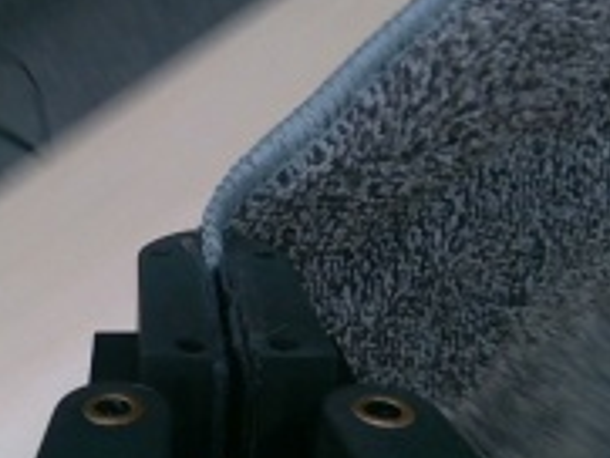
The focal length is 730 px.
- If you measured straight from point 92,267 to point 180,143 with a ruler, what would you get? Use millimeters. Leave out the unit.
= 80
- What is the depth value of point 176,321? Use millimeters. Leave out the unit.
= 84
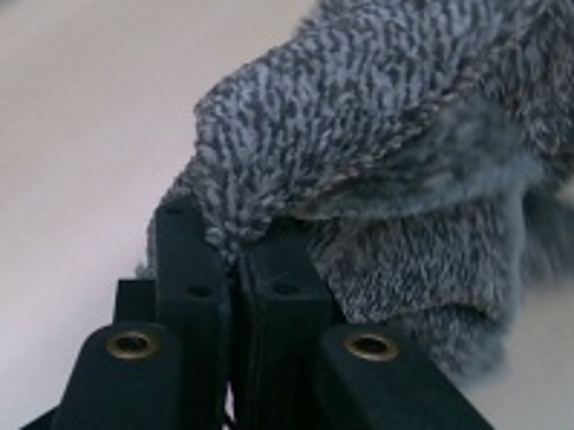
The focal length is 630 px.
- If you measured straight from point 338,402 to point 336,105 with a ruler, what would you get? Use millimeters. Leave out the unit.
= 46
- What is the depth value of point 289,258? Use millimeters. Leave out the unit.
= 92
